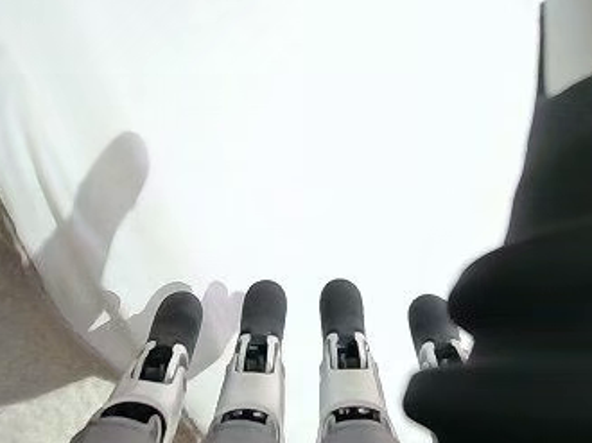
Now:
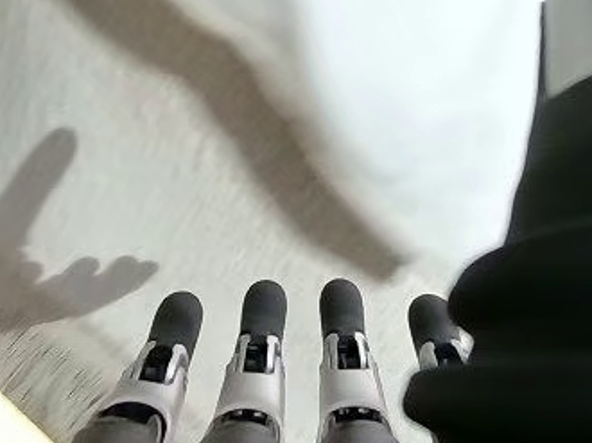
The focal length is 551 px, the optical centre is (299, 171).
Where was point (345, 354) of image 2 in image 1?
on the gripper
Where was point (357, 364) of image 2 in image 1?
on the gripper
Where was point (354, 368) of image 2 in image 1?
on the gripper
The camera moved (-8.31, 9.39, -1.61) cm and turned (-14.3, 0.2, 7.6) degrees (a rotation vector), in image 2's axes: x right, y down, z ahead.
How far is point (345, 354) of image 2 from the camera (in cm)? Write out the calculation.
In image 1: it moves with the camera, so can't triangulate
Estimated depth: about 14.0 cm
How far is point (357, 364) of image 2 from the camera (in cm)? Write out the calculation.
In image 1: it moves with the camera, so can't triangulate
Estimated depth: about 13.7 cm
